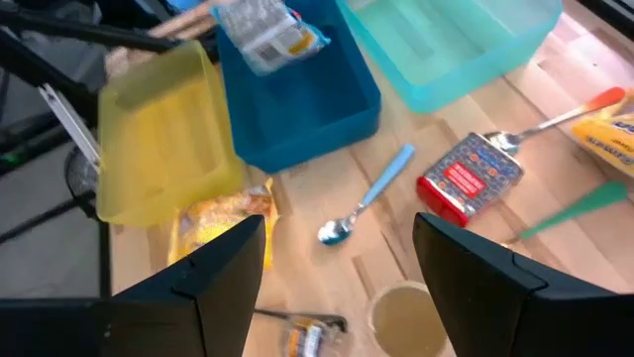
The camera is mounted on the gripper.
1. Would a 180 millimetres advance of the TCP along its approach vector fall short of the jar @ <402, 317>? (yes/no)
No.
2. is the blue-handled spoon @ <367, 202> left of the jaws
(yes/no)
No.
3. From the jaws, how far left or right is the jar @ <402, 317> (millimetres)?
Right 51 millimetres.
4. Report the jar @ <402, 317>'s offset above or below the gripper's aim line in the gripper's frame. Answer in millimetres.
Down 119 millimetres.
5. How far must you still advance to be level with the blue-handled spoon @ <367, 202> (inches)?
9.8 inches.
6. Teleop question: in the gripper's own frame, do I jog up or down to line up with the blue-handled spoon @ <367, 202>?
Down.
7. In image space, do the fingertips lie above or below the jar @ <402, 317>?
Above.
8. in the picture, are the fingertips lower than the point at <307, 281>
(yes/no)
No.
